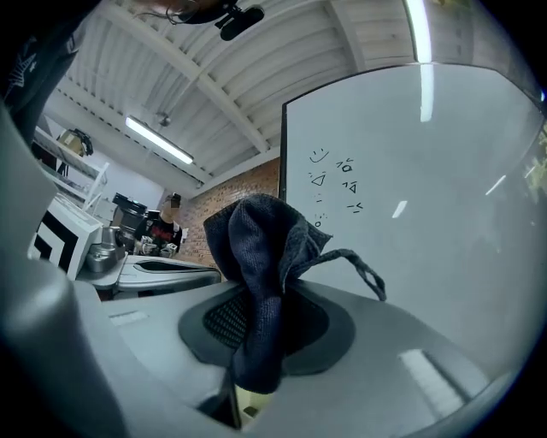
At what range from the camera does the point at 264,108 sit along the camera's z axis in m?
1.253

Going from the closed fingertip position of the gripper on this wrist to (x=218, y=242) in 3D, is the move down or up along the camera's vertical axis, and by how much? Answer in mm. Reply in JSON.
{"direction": "up", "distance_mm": 31}

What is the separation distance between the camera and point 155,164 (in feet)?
5.887

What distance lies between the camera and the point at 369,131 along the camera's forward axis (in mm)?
183

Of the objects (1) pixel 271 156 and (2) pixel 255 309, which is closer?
(2) pixel 255 309

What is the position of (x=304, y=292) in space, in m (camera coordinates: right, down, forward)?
(0.022, 0.048, 0.075)

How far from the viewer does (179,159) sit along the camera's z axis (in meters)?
1.945

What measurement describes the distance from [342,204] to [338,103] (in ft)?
0.955

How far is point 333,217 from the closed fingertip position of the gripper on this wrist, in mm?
136

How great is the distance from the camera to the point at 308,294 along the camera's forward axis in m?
0.072

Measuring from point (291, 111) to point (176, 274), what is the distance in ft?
1.658

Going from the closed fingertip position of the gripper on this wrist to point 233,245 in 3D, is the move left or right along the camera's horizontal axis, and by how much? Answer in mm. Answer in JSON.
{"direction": "left", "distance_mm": 21}

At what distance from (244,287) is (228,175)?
2.187m

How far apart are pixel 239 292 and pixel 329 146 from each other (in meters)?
0.278

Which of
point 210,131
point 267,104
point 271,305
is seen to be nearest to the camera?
point 271,305

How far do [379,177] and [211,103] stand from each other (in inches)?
73.61

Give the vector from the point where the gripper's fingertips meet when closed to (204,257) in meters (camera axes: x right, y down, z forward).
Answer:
(-0.843, 0.461, 1.408)

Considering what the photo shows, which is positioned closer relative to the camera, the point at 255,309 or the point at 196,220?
the point at 255,309

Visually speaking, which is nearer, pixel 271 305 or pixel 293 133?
pixel 271 305

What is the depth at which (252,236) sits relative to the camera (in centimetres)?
9.2

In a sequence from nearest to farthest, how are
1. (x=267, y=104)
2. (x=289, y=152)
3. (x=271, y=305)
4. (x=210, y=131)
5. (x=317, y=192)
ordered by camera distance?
1. (x=271, y=305)
2. (x=317, y=192)
3. (x=289, y=152)
4. (x=267, y=104)
5. (x=210, y=131)

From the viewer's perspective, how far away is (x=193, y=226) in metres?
2.003

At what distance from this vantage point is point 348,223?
0.167m

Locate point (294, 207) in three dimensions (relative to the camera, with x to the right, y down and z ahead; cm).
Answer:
(4.2, -1.7, 22.9)

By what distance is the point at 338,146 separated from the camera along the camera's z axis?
0.215 m

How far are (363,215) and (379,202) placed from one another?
0.096ft

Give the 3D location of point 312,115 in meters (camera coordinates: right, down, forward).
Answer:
(0.112, -0.273, 0.289)
